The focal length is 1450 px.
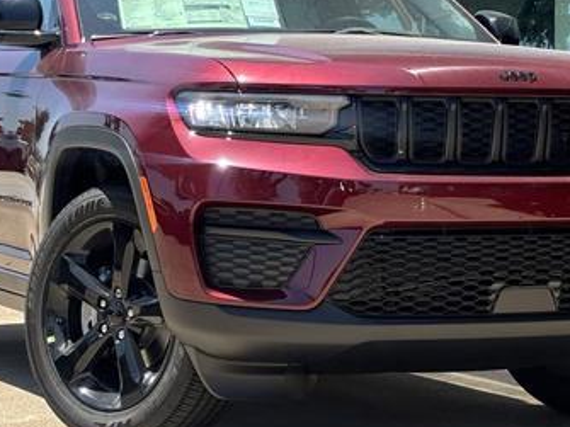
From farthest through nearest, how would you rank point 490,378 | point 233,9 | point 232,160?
1. point 490,378
2. point 233,9
3. point 232,160

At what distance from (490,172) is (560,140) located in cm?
28

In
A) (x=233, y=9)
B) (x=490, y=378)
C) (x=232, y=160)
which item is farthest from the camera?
(x=490, y=378)

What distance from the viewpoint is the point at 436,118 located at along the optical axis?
4296 mm

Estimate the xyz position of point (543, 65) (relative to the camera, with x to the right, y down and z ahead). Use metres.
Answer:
(0.80, -0.46, 4.49)

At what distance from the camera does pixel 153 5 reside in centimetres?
542

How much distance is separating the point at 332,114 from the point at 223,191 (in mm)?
392

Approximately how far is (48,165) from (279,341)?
4.38 ft

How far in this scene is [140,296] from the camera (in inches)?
185

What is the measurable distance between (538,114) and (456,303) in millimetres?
637

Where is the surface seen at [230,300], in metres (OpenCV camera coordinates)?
(-0.16, 0.25, 4.22)

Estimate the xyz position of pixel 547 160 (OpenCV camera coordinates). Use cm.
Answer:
(80, -16, 442)

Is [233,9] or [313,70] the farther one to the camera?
[233,9]

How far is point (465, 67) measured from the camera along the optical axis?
437 centimetres

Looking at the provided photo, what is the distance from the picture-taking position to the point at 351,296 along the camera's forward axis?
4.20 m

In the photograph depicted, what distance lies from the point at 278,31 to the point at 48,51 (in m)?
0.86

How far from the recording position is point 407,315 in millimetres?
4243

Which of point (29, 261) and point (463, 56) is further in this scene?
point (29, 261)

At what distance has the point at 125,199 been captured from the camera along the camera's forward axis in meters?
4.65

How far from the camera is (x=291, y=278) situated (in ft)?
13.8

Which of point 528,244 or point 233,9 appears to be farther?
point 233,9

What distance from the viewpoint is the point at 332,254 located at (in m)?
4.16

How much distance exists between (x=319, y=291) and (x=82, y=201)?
1.04 meters
